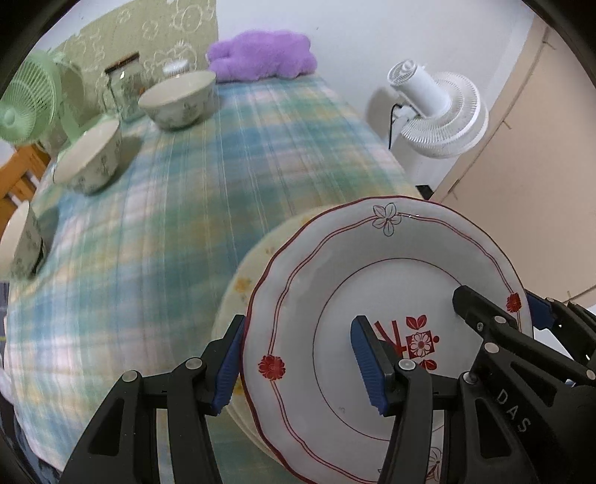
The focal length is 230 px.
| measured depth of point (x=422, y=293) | 5 inches. |
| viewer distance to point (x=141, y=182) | 9 inches. |
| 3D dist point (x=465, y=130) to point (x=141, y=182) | 25 inches. |
